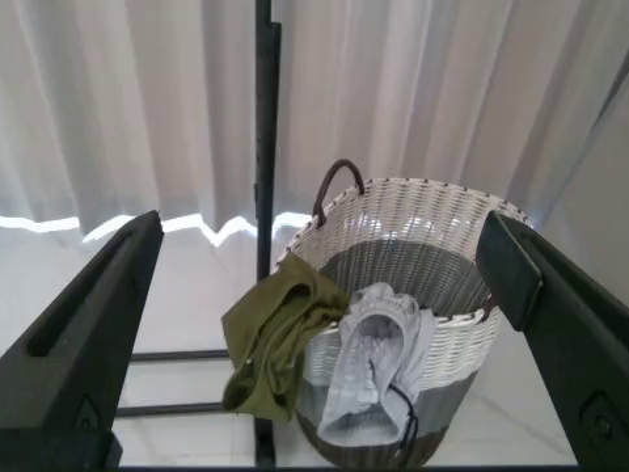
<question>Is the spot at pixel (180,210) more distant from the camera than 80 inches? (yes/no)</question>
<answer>No.</answer>
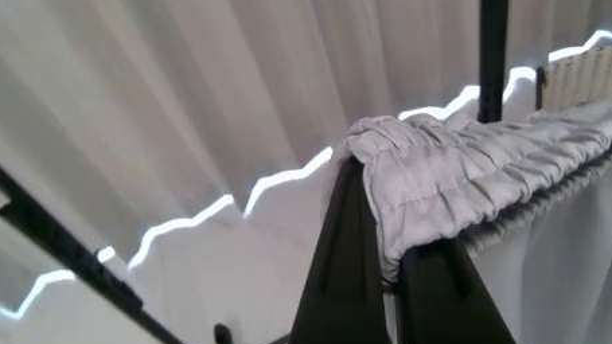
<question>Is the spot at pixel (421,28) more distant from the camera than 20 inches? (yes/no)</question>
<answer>Yes.</answer>
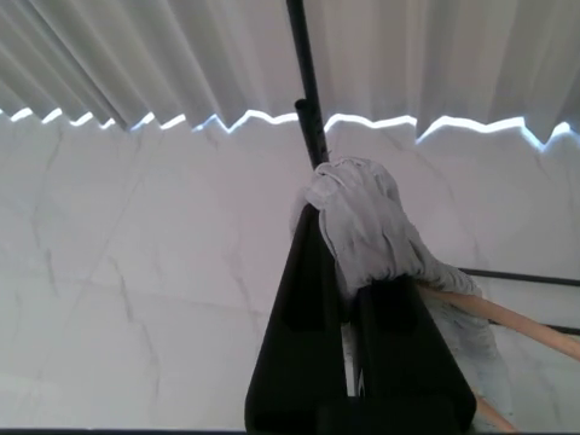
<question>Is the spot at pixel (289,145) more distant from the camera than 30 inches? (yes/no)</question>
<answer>Yes.</answer>
